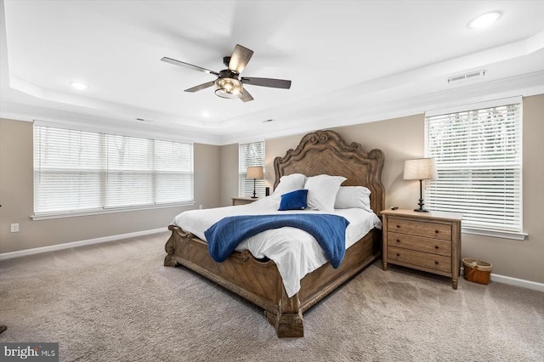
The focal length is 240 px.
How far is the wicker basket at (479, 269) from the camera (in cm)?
267.2
